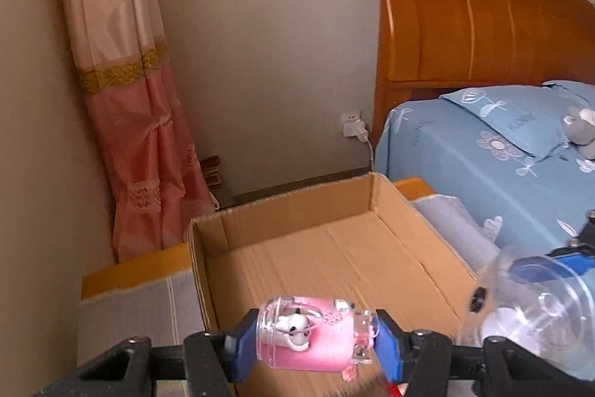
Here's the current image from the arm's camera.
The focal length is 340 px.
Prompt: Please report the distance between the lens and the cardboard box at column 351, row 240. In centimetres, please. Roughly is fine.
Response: 44

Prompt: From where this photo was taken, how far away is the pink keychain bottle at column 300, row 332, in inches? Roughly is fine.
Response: 5

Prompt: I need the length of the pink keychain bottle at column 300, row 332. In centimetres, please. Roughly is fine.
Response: 5

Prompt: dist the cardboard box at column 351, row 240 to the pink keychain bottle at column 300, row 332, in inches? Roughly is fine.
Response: 12

